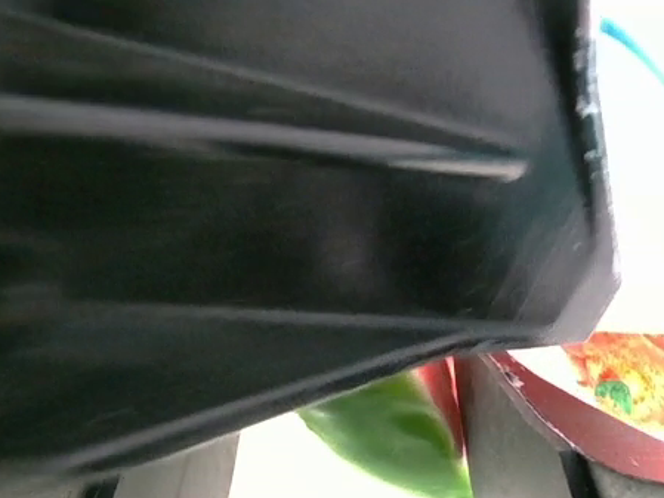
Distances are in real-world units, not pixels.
<question>Distance between the spot at x=512, y=45 and the spot at x=615, y=395 please</question>
<answer>~8.1 in.</answer>
<question>Between the spot at x=621, y=427 and the spot at x=626, y=31, what's closest to the camera?</question>
<answer>The spot at x=621, y=427.</answer>
<question>Depth estimate for the spot at x=512, y=45, please.</question>
<answer>~1.9 in.</answer>
